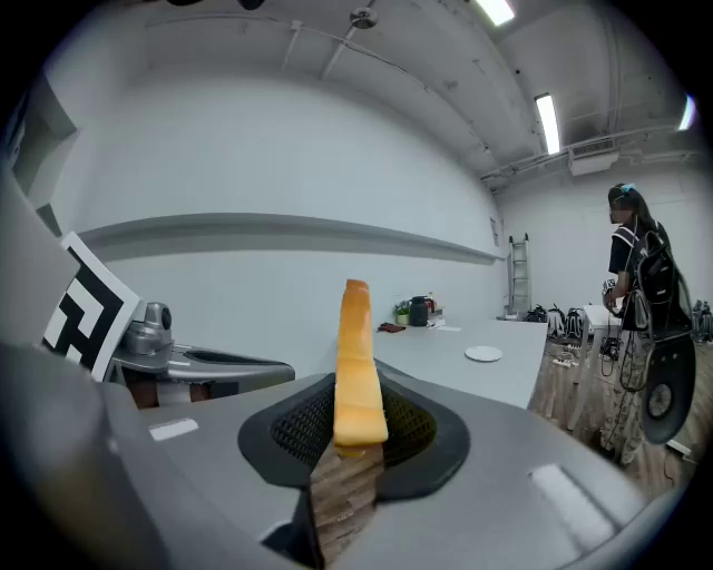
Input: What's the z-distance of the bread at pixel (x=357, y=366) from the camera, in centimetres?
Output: 9.4
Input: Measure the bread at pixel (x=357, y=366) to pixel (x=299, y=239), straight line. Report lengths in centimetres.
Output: 98.3
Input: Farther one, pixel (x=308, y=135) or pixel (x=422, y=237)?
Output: pixel (x=422, y=237)
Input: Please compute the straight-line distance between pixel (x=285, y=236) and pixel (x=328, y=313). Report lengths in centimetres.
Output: 52.8
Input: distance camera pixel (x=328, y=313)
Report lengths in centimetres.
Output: 103.1
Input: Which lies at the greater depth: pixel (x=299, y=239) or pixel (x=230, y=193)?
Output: pixel (x=299, y=239)
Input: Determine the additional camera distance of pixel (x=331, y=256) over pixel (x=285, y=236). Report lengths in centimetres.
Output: 14.1
